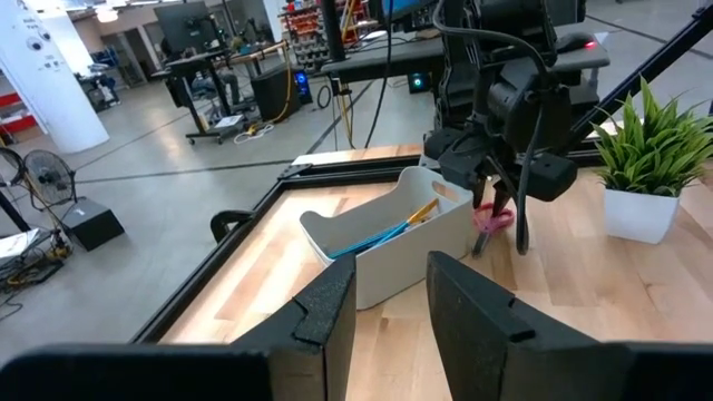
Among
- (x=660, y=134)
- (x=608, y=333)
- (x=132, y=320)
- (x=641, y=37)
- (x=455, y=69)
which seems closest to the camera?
(x=608, y=333)

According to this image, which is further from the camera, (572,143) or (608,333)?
(572,143)

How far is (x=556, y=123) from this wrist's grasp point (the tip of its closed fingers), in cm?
30.3

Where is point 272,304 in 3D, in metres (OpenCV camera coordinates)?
(-0.112, 0.128, 0.461)

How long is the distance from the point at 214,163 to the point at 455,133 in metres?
4.094

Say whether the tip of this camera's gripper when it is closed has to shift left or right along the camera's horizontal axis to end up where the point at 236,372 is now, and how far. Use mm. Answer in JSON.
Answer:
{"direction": "left", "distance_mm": 22}

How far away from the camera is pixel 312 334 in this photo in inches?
2.38

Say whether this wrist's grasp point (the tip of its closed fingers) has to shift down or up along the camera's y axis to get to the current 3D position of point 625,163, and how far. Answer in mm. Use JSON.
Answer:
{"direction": "up", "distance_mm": 63}

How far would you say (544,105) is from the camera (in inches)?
12.93

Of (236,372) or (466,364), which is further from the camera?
(466,364)

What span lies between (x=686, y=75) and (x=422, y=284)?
155.30 inches

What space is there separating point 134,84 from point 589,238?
7152mm

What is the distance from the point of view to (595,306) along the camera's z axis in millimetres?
355

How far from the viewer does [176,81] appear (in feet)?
14.383

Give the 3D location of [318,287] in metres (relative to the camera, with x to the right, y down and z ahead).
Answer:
(-0.009, 0.019, 0.080)

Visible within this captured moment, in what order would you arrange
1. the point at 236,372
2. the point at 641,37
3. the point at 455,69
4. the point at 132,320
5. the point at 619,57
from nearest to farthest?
1. the point at 236,372
2. the point at 455,69
3. the point at 132,320
4. the point at 619,57
5. the point at 641,37

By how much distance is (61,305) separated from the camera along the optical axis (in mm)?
2345

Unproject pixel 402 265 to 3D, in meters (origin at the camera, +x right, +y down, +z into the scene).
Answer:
(0.048, 0.068, 0.403)

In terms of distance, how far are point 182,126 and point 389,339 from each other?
6.166 m

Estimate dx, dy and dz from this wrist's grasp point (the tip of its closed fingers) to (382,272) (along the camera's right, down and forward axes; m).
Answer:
(0.015, 0.055, 0.286)

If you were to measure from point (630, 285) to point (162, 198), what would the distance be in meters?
3.923

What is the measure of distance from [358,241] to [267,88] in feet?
16.441

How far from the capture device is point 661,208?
1.247ft

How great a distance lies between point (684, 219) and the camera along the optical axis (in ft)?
1.418

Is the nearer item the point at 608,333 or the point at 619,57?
the point at 608,333

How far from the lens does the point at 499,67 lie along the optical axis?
1.207 feet

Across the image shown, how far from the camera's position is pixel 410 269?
410 mm
